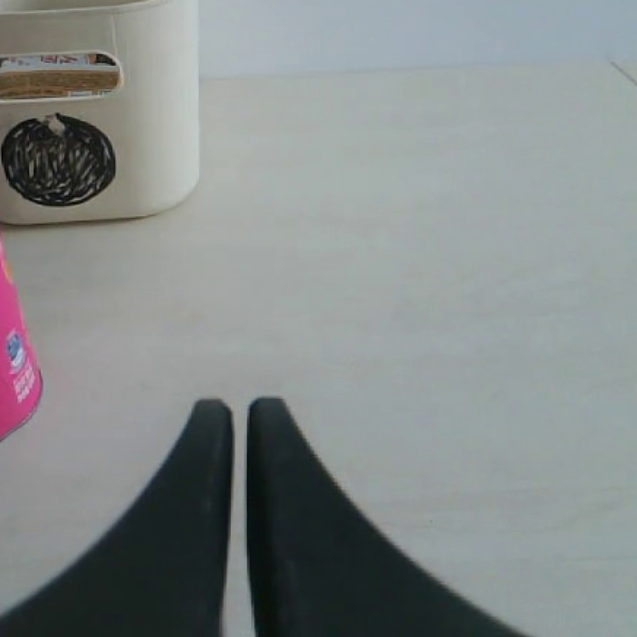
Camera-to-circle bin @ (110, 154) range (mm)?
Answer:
436
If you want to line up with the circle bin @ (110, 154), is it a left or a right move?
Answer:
left
